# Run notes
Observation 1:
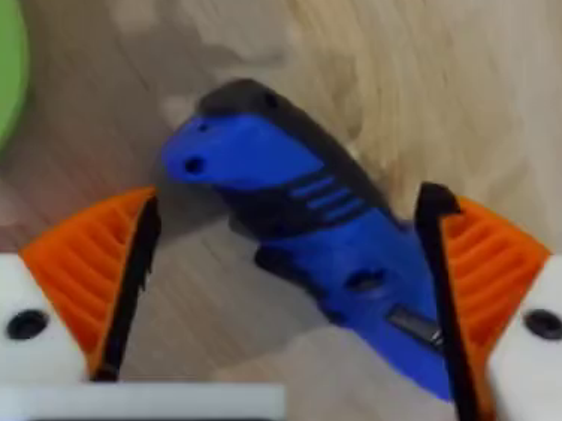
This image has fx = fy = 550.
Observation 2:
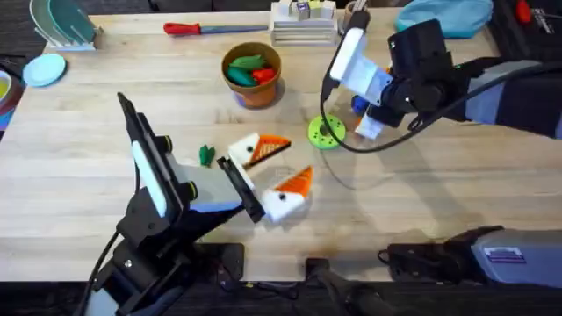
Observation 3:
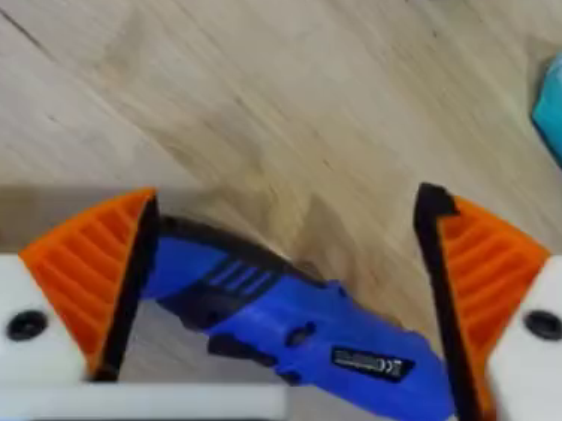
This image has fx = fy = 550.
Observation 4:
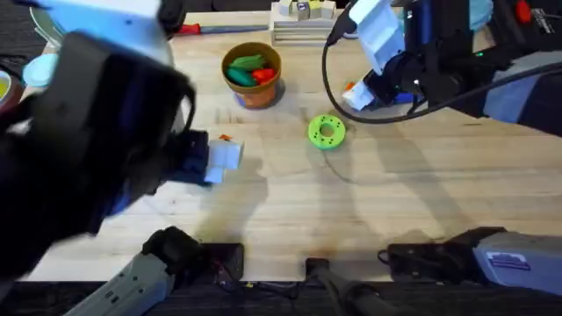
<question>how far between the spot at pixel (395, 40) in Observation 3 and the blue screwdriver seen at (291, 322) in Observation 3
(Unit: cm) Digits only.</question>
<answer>18.9</answer>
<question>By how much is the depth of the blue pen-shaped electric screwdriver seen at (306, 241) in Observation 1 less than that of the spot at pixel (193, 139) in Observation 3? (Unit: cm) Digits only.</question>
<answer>7.7</answer>
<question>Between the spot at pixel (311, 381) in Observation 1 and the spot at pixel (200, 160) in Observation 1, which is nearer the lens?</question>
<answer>spot at pixel (200, 160) in Observation 1</answer>
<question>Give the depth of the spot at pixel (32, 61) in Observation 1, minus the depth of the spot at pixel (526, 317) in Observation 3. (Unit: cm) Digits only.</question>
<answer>4.6</answer>
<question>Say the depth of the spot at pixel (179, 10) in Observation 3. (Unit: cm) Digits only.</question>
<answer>27.5</answer>
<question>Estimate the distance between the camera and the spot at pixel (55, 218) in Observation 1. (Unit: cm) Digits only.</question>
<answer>18.7</answer>
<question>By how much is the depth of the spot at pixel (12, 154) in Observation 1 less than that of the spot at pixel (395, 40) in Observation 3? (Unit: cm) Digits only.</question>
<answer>16.3</answer>
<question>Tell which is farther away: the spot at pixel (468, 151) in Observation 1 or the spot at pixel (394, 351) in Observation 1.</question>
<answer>spot at pixel (468, 151) in Observation 1</answer>
